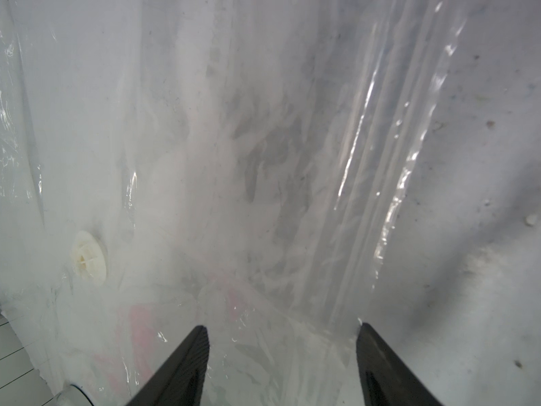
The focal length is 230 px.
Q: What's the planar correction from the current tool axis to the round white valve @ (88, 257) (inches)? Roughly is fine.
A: It's 7 inches to the left and 2 inches down.
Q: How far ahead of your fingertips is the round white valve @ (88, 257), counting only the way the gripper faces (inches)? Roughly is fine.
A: Something like 4 inches.
